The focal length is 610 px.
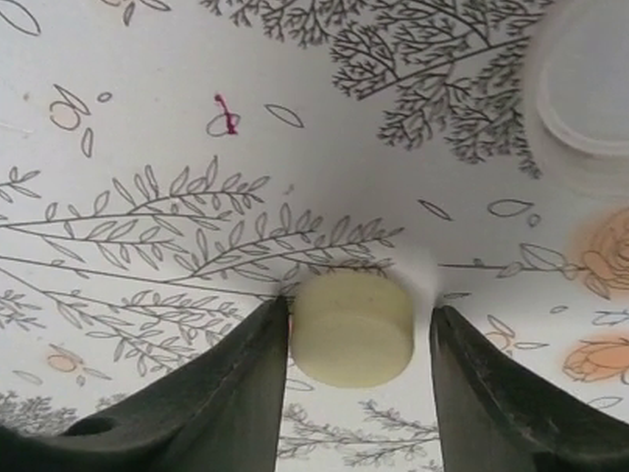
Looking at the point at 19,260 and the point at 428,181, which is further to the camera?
the point at 19,260

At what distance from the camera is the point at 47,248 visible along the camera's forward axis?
146 mm

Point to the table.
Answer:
(98,100)

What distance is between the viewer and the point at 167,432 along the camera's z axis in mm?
71

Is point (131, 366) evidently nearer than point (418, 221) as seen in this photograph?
No

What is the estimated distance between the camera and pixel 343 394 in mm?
174

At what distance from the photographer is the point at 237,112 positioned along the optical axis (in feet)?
0.38

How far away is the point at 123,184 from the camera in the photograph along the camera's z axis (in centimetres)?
13.1

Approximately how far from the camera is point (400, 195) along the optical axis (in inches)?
4.91

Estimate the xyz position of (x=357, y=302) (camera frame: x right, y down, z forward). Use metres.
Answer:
(0.010, 0.015, 0.136)

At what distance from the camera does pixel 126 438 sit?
0.07m

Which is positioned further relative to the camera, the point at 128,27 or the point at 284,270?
the point at 284,270

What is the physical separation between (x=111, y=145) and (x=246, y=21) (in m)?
0.04

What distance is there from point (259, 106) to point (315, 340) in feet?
0.18

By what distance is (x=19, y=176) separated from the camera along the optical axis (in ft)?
0.43

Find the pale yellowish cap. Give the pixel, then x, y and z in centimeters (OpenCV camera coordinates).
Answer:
(352,337), at (0.9, 2.3, 13.8)

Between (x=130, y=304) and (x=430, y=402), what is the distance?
86mm

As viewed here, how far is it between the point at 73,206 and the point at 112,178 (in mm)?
13

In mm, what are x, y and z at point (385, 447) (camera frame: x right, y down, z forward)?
(23, 67, 192)
